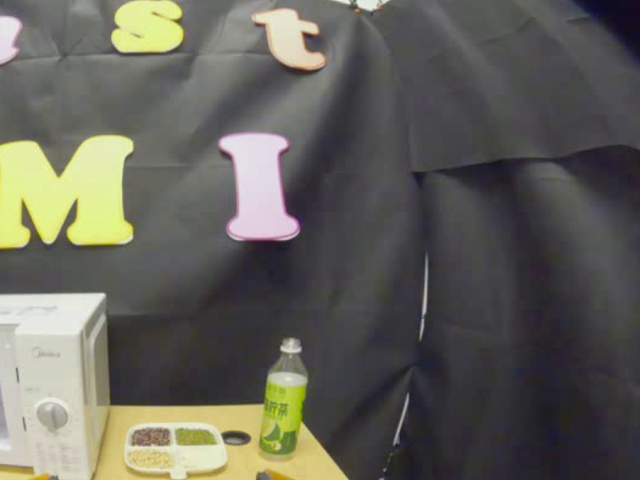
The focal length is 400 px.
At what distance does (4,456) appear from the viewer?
31.2cm

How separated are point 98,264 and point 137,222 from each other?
13.3 cm

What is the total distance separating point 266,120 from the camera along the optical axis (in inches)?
35.37

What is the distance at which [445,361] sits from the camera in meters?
0.854

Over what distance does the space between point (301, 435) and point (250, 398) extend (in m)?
0.242

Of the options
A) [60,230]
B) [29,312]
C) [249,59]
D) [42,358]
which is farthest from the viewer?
[249,59]

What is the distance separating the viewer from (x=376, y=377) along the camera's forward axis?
924 millimetres

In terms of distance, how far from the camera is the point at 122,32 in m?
0.802

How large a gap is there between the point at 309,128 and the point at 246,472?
821 millimetres

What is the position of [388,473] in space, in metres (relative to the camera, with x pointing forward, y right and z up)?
(0.940, 0.267, -0.700)

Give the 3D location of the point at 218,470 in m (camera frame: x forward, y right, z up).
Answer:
(0.454, -0.117, -0.368)

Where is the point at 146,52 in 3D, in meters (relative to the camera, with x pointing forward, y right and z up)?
(0.819, -0.350, 0.553)

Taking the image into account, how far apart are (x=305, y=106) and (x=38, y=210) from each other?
26.97 inches

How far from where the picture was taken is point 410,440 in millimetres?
889

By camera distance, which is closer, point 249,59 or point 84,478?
point 84,478

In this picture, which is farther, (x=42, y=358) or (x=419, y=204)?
(x=419, y=204)

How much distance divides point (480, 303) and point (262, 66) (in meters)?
0.784

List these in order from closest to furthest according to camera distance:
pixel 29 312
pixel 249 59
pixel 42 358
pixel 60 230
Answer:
pixel 42 358
pixel 29 312
pixel 60 230
pixel 249 59

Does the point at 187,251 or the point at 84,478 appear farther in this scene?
the point at 187,251

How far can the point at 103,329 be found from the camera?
0.551 metres

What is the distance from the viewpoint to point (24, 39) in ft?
2.287

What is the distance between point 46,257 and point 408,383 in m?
0.939

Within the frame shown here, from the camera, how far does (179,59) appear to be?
845 millimetres
